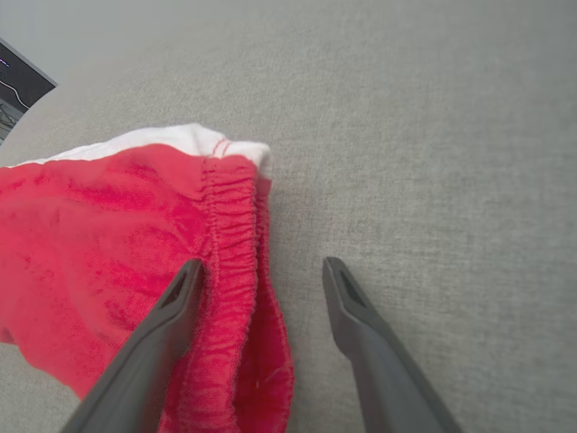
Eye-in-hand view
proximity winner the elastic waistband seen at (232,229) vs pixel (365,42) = the elastic waistband seen at (232,229)
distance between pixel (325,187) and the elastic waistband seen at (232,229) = 5 cm
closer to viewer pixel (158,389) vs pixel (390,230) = pixel (158,389)
